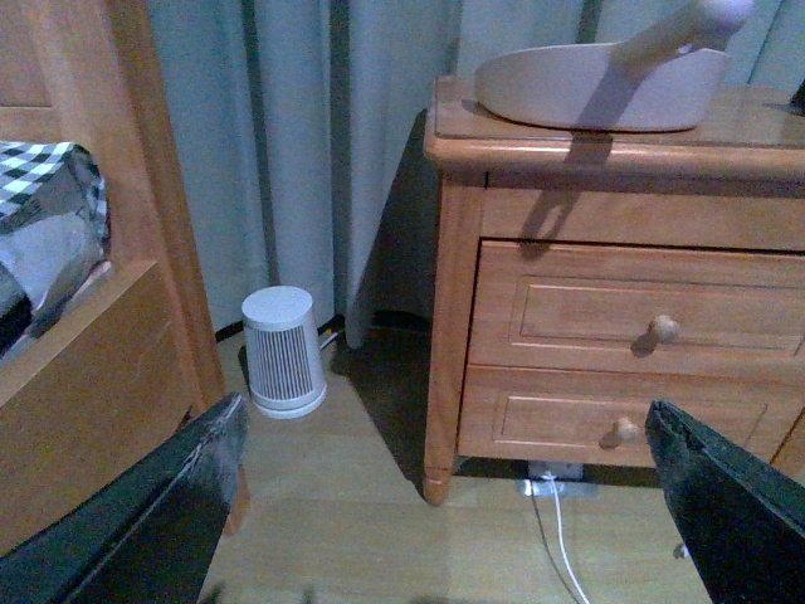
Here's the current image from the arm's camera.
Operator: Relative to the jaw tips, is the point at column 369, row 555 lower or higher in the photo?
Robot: lower
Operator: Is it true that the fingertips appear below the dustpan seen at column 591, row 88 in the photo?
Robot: yes
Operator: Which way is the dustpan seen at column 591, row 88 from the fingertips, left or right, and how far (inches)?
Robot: 5 in right
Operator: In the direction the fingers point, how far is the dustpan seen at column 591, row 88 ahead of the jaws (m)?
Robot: 0.34 m
